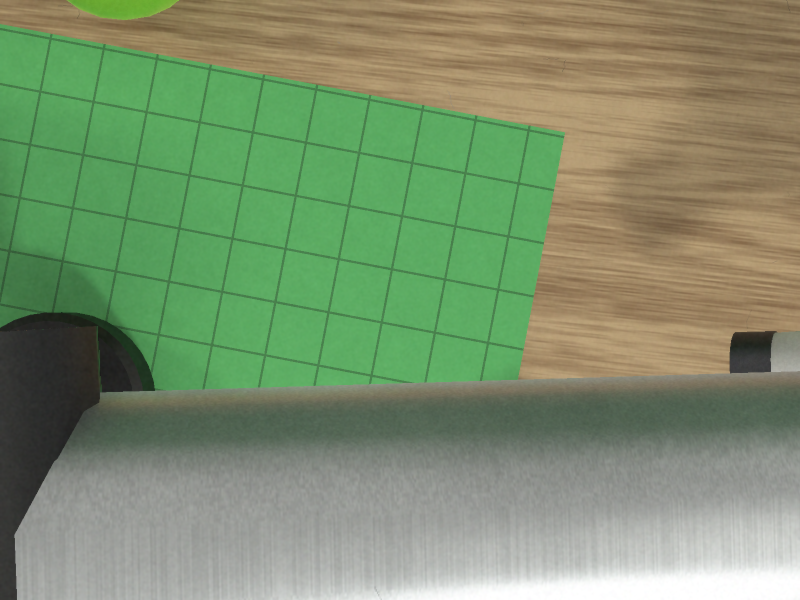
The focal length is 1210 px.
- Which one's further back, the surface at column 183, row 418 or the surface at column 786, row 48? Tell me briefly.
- The surface at column 786, row 48 is deeper.
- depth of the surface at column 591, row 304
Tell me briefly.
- It's roughly 59.9 centimetres from the lens.
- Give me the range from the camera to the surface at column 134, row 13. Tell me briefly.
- It's about 55.8 centimetres away.
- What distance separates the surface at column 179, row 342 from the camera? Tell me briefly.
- Close to 59.9 centimetres.
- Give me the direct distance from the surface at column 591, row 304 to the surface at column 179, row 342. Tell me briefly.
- 20.5 centimetres or so.
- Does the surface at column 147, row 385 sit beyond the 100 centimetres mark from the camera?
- no
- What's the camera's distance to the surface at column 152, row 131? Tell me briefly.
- It's about 59.9 centimetres away.
